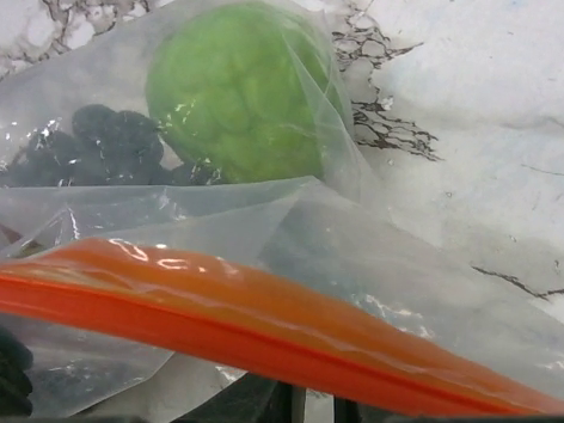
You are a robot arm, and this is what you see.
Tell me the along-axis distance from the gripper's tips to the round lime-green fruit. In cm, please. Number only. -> 6.9
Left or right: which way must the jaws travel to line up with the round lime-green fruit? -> left
